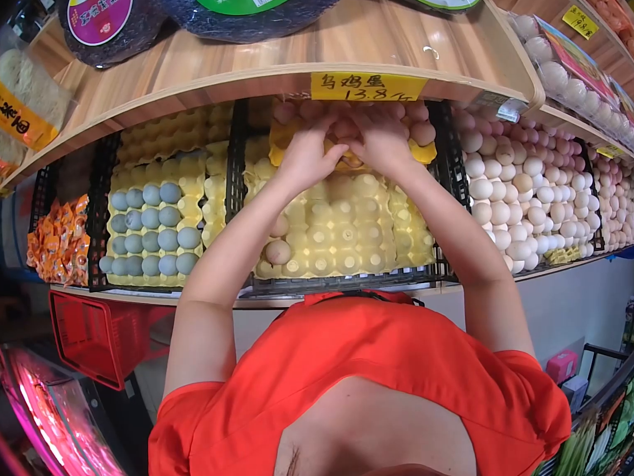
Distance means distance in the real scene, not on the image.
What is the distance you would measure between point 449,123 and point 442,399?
1.527ft

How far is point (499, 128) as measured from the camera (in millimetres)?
421

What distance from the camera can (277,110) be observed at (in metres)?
0.403

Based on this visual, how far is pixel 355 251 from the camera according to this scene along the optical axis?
484 millimetres

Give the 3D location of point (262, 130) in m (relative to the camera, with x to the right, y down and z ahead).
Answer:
(-0.120, -0.228, 0.504)

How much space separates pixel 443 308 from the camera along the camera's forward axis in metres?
0.472

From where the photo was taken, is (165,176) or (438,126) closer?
(438,126)

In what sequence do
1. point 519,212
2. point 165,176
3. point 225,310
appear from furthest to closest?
1. point 165,176
2. point 519,212
3. point 225,310

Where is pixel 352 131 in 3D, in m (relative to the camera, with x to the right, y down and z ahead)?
(0.052, -0.161, 0.359)

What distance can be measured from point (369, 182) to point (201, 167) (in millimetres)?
347

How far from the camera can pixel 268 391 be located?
18.4cm

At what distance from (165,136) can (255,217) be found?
391 millimetres

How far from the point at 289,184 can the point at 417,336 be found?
0.749ft

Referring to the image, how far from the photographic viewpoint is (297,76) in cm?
18.7

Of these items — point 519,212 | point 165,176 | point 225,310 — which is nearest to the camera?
point 225,310

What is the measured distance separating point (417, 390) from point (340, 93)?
274 mm

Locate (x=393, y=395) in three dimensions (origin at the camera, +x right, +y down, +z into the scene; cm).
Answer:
(6.1, 13.0, 17.4)

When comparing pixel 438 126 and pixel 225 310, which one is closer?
pixel 225 310

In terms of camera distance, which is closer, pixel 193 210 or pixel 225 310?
pixel 225 310

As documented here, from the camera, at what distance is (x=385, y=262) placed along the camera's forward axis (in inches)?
18.78

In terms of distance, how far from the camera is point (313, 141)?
0.308 m

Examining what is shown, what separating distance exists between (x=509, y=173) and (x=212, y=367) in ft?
2.006

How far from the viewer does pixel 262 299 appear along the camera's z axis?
0.504 m
